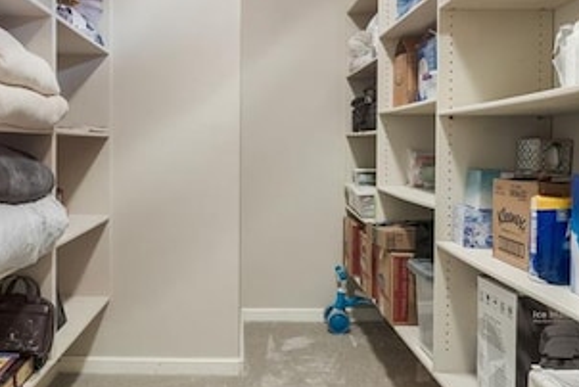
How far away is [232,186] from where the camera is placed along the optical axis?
8.48ft

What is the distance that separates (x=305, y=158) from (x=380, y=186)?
0.85 metres

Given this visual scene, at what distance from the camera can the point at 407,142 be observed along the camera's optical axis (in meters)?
2.66

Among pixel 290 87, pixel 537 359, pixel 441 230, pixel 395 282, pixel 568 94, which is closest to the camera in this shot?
pixel 568 94

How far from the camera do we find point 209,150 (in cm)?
256

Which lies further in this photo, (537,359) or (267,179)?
(267,179)

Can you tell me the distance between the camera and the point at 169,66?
2.52 meters

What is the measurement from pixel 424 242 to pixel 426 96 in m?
0.73

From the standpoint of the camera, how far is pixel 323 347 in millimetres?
2978

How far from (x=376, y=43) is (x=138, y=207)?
1.40 meters

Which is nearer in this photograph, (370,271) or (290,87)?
(370,271)

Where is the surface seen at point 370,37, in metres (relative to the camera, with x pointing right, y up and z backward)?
(0.42, 0.84, -2.91)

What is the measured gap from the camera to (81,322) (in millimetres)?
2211

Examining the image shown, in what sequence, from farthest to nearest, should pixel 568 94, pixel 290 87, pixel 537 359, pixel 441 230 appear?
pixel 290 87, pixel 441 230, pixel 537 359, pixel 568 94

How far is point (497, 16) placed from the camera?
5.95 ft

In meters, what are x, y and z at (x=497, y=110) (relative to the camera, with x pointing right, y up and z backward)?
(0.57, 0.24, -1.56)

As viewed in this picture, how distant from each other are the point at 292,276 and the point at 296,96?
1.13 m

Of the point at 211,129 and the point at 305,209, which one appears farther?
the point at 305,209

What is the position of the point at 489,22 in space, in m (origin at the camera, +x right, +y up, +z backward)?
(0.64, 0.56, -1.81)

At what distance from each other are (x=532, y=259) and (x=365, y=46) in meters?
1.92

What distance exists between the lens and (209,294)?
2.60m

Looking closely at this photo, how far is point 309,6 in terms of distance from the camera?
11.0 ft

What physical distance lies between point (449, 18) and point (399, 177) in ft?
3.23
